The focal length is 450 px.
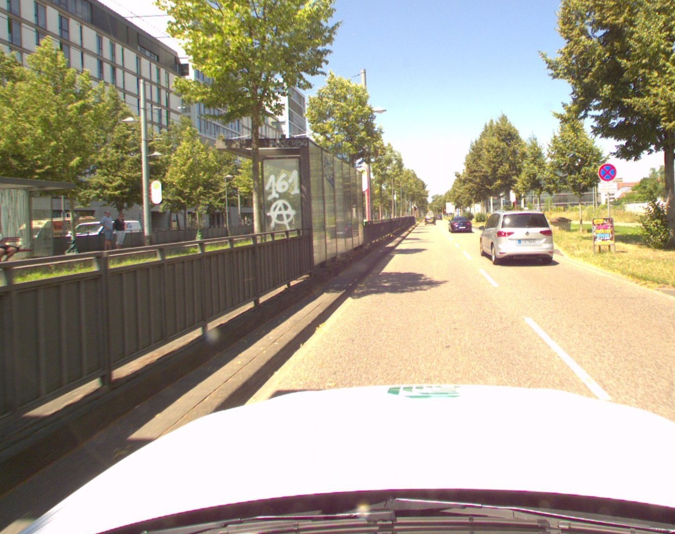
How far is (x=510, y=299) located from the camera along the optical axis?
7880 mm

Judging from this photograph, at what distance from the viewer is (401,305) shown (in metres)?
7.97

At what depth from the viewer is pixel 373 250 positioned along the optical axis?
17458 millimetres

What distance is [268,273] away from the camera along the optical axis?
699cm

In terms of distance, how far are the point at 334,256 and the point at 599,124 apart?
1397 centimetres

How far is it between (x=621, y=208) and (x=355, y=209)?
4009cm

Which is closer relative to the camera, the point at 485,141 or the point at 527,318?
the point at 527,318

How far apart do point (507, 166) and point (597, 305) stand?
133 ft

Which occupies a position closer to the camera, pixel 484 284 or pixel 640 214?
pixel 484 284

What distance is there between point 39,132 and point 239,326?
18.7m

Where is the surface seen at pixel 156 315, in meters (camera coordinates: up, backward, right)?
(-0.39, -4.31, -1.50)

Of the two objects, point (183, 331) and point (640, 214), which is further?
point (640, 214)

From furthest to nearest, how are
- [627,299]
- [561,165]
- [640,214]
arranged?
1. [561,165]
2. [640,214]
3. [627,299]

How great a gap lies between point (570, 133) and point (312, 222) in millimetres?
22292

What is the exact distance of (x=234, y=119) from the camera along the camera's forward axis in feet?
30.4

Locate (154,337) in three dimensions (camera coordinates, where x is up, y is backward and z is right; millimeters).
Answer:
(-559, -4267, -1494)

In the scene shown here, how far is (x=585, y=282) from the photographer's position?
9.29 m

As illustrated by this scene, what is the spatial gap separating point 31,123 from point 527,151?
1239 inches

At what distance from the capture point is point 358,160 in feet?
60.3

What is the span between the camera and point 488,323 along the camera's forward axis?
630 cm

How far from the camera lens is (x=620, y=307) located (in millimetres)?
6771

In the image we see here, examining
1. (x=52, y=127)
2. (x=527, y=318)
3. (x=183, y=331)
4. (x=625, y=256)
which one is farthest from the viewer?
(x=52, y=127)

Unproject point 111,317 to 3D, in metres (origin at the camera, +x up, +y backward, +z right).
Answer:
(-0.34, -3.71, -1.59)
